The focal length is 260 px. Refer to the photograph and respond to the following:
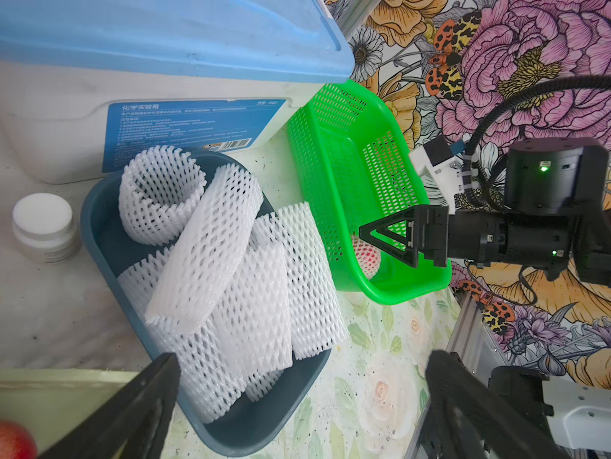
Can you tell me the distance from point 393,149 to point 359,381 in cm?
40.7

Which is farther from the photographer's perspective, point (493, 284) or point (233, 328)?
point (493, 284)

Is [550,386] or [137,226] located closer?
[137,226]

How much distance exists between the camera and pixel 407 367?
1.431 feet

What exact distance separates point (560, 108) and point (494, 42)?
6.84 inches

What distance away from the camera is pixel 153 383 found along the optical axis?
0.269 feet

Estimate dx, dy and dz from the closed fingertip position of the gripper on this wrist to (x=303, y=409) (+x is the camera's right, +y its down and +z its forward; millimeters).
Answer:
(-3, 148, 208)

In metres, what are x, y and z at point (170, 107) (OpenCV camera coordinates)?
(-0.112, -0.095, 0.211)

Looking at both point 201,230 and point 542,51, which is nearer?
point 201,230

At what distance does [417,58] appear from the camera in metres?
0.599

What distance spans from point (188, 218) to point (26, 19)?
0.137m

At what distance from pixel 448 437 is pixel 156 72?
0.695ft

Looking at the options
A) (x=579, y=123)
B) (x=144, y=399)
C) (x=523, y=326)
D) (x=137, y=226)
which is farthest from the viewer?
(x=523, y=326)

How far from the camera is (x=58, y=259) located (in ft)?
0.706

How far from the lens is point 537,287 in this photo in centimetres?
58.6

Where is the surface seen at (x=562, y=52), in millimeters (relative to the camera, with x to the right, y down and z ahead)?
(462, -298, 451)

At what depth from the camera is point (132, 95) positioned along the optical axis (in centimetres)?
17.8

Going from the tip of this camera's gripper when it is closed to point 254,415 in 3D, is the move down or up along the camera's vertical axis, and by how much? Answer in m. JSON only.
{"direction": "down", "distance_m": 0.111}

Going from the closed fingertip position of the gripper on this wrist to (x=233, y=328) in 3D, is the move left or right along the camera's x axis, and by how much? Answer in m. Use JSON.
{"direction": "left", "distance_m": 0.062}

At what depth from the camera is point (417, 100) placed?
0.625m

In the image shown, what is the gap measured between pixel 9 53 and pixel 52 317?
18.6 centimetres

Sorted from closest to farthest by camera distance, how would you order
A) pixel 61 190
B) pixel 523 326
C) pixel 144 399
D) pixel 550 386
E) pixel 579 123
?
1. pixel 144 399
2. pixel 61 190
3. pixel 550 386
4. pixel 579 123
5. pixel 523 326

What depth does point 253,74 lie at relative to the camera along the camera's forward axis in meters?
0.197

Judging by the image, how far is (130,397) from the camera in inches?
2.89

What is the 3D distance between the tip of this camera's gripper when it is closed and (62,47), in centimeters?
16.9

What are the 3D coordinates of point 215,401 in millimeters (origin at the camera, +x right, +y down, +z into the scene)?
(-74, 133, 217)

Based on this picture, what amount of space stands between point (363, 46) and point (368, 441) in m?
0.791
